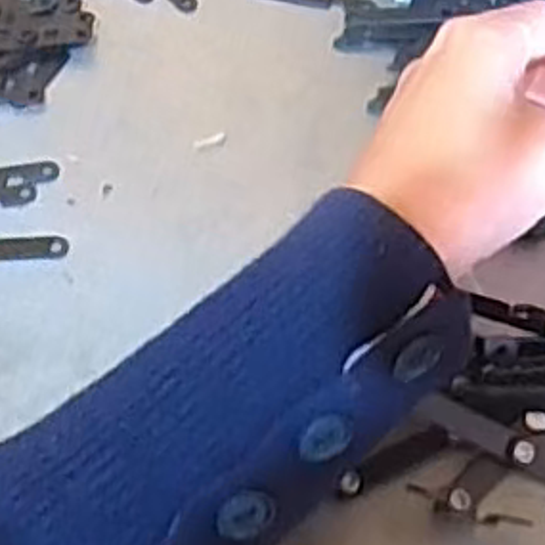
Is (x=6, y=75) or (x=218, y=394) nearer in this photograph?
(x=218, y=394)

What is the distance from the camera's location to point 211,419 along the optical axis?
0.852 feet

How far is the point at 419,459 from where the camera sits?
1.056 feet

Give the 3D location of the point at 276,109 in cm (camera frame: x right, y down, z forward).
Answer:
(0.2, -6.1, 40.6)

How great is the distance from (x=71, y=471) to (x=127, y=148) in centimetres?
16.5

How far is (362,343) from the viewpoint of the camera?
0.27 m

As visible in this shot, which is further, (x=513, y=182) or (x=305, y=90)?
(x=305, y=90)

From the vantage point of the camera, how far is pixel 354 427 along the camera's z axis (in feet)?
0.89

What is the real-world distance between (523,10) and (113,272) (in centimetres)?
15.4

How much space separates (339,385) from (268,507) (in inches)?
1.35

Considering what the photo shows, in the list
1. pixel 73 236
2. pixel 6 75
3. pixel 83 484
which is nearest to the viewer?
pixel 83 484

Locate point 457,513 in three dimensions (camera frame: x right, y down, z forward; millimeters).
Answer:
(51, 67, 312)

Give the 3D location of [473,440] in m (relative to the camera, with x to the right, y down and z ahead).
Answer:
(0.058, 0.049, 0.325)

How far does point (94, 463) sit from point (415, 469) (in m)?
0.10

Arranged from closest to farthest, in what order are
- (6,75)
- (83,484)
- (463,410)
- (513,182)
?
(83,484), (513,182), (463,410), (6,75)

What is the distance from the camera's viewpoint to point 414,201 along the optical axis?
27.5cm

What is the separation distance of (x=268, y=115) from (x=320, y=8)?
64mm

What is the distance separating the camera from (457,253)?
0.28 metres

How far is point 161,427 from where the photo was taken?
259 millimetres

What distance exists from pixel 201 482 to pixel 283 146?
6.71 inches

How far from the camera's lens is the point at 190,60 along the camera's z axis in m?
0.42

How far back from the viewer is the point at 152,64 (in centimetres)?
41.7

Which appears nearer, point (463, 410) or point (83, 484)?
point (83, 484)
